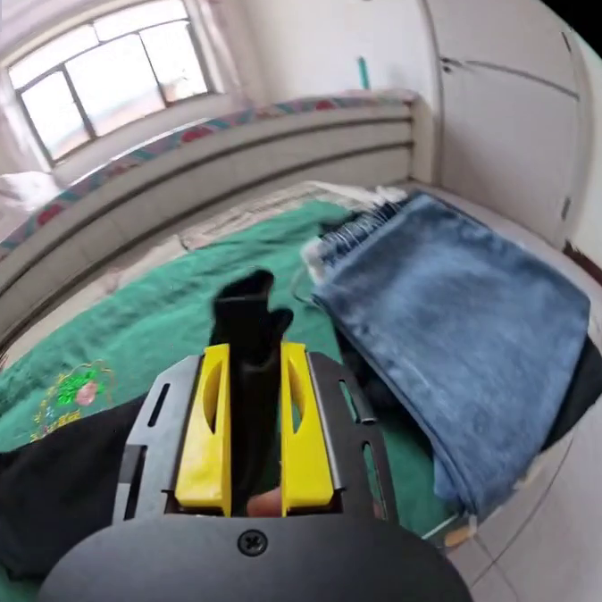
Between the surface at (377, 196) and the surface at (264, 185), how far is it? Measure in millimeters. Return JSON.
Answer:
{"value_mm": 1181}
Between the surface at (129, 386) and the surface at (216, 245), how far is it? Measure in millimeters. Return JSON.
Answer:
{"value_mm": 551}
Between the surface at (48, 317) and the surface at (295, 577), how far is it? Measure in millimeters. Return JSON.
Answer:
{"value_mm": 1498}
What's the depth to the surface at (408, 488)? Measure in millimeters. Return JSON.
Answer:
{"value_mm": 278}
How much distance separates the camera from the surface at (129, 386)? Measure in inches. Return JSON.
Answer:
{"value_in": 18.8}
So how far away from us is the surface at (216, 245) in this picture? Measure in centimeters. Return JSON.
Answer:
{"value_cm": 84.9}
